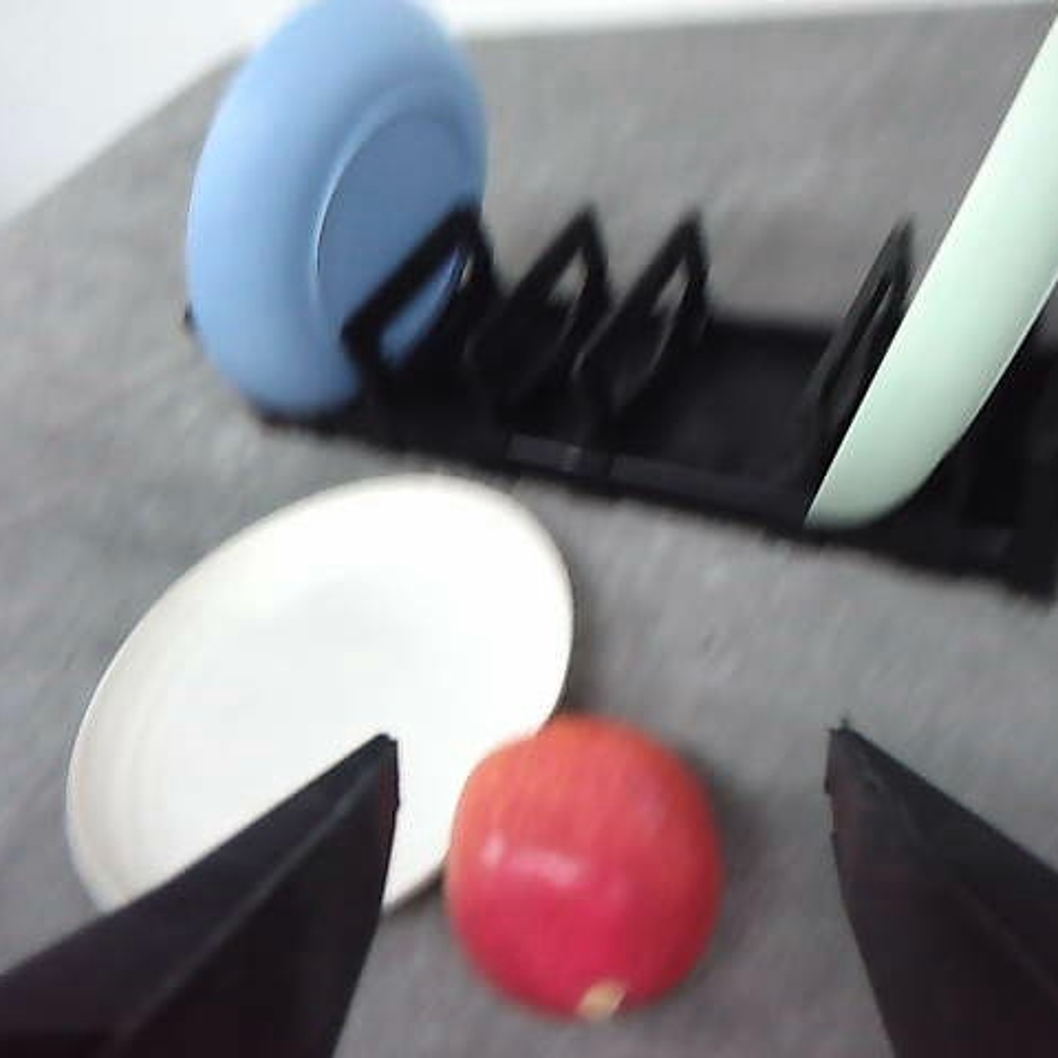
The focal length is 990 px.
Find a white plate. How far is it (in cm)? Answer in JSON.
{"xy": [393, 605], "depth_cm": 42.3}
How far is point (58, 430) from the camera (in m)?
0.588
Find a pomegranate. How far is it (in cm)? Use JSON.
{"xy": [583, 882], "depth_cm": 24.7}
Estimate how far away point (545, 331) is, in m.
0.478
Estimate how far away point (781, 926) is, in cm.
29.3
